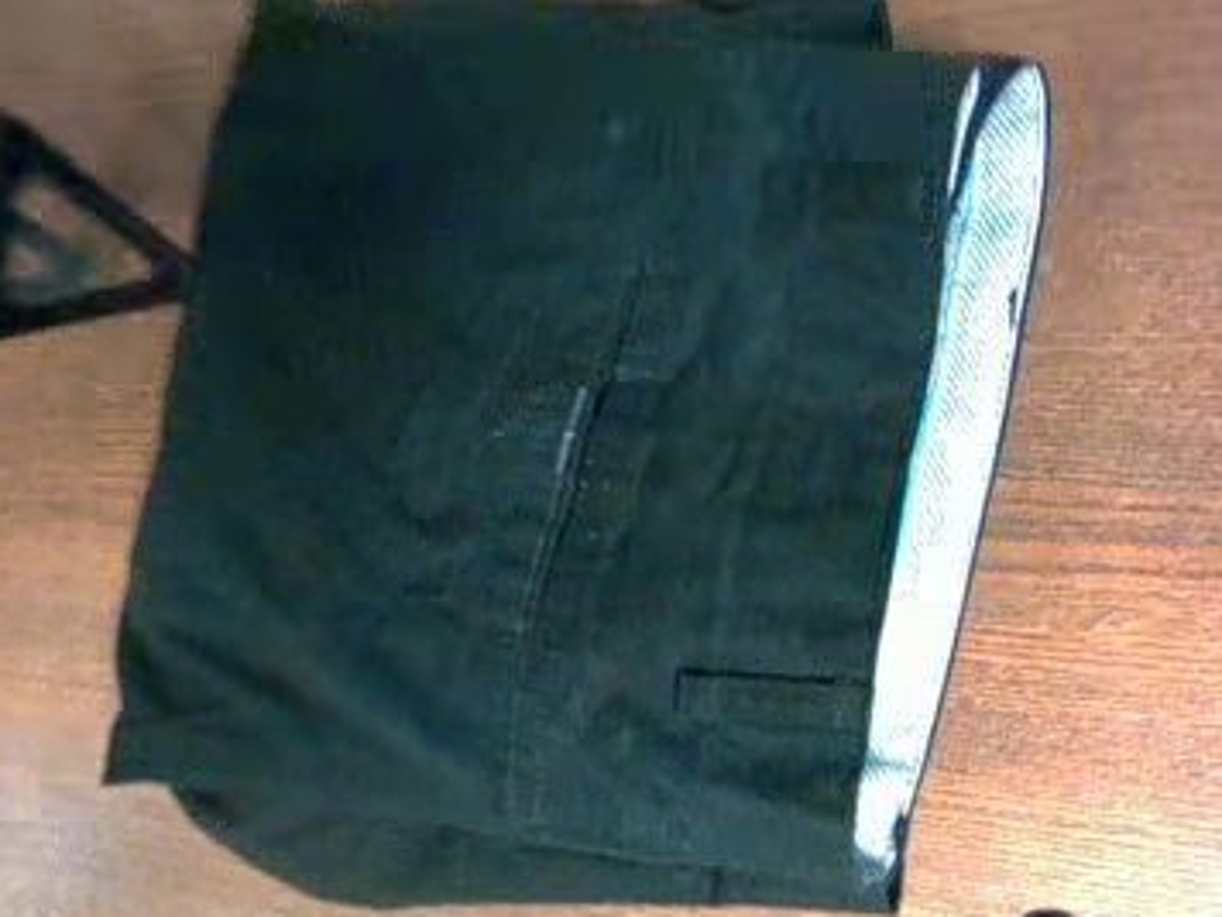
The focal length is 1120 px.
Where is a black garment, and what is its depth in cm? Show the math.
Location: (523, 523)
Edges: (171, 393), (905, 464)
Apparent size = √((905 − 171)² + (464 − 393)²) = 737 px
True size ≈ 26.4 cm
Depth = focal length × true size / apparent size = 1120 × 26.4 / 737 = 40.1 cm
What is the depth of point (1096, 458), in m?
0.328
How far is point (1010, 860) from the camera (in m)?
0.321
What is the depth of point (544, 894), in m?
0.361
